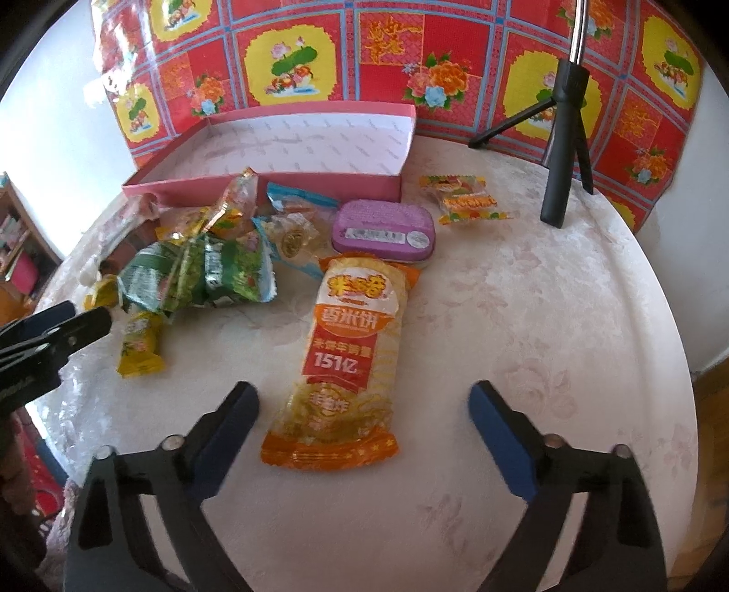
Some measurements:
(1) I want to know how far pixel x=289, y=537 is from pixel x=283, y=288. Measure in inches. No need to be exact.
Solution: ~5 in
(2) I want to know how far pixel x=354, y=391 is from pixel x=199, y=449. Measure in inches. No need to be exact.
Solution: ~2 in
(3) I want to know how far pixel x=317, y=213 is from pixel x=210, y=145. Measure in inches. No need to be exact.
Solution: ~10 in
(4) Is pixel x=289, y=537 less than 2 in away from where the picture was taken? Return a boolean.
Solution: False
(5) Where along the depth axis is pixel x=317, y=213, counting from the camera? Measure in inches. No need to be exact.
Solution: It's 6 in away.
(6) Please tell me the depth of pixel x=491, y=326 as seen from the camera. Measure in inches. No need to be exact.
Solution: Maybe 5 in.
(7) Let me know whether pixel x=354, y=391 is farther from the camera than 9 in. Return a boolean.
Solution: False
